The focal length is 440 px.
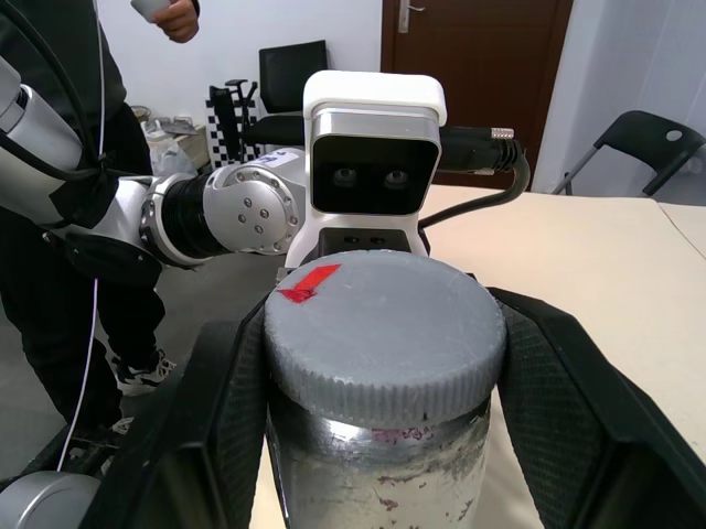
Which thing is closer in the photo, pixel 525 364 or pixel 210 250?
pixel 525 364

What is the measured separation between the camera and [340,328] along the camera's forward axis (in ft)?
0.270

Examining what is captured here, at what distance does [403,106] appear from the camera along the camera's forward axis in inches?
5.41

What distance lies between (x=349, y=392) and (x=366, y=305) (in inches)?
0.86

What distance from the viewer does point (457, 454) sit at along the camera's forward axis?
8.2 centimetres

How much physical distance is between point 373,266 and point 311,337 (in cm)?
2.9

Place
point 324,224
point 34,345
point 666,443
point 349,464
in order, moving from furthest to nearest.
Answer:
point 34,345, point 324,224, point 349,464, point 666,443

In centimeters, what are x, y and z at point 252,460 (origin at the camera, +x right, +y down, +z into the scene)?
(-1.7, 3.5, 7.5)

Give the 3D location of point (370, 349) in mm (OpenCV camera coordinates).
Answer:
(4, 16, 78)

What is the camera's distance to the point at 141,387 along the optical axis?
108.2 cm

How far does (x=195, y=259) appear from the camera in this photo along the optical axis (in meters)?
0.320

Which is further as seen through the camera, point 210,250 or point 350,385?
point 210,250

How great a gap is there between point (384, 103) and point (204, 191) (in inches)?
6.74

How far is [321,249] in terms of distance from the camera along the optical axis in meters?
0.164

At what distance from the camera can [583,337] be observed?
0.072 metres

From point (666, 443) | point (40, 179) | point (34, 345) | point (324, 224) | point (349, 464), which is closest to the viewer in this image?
point (666, 443)

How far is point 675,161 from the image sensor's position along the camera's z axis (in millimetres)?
1047

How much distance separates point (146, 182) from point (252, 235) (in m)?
0.102

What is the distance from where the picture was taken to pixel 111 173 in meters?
0.303

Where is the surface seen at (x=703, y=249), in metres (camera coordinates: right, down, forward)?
(0.421, -0.013, 0.508)

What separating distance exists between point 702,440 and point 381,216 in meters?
0.283

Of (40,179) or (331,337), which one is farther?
(40,179)

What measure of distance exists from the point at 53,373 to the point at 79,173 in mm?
761
